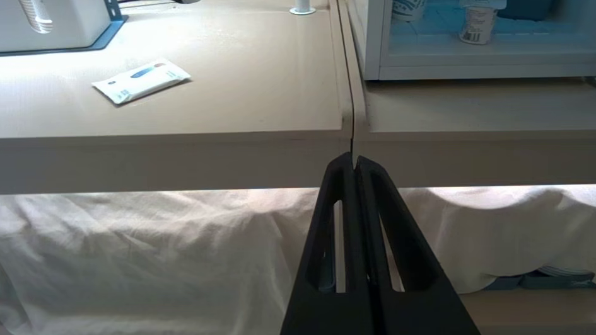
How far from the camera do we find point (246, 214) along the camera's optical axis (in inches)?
31.93

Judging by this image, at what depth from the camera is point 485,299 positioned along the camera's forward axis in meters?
0.87

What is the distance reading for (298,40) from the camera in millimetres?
774

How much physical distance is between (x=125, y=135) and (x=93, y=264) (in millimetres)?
446

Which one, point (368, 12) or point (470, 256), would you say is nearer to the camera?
point (368, 12)

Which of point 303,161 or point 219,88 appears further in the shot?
point 219,88

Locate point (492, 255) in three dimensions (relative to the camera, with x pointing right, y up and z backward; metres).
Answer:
(0.393, -0.179, -0.808)

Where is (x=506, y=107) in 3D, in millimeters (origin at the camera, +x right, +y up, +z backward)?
(285, 82, -556)

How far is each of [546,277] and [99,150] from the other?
90.1 centimetres

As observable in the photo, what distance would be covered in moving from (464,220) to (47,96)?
2.412ft

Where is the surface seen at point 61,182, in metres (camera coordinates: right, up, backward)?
(-0.331, -0.022, -0.594)

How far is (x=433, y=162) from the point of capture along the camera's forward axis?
0.55 meters

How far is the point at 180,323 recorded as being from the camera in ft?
2.81

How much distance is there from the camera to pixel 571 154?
537mm

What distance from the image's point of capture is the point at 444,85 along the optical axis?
607 mm

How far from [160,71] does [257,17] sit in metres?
0.30

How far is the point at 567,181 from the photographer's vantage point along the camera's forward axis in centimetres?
56.8

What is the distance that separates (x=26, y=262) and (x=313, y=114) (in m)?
0.71

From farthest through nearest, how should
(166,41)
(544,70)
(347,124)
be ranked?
1. (166,41)
2. (544,70)
3. (347,124)

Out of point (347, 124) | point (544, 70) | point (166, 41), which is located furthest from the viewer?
point (166, 41)

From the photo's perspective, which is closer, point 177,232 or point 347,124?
point 347,124

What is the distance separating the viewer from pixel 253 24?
865 millimetres

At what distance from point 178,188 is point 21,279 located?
1.766 feet
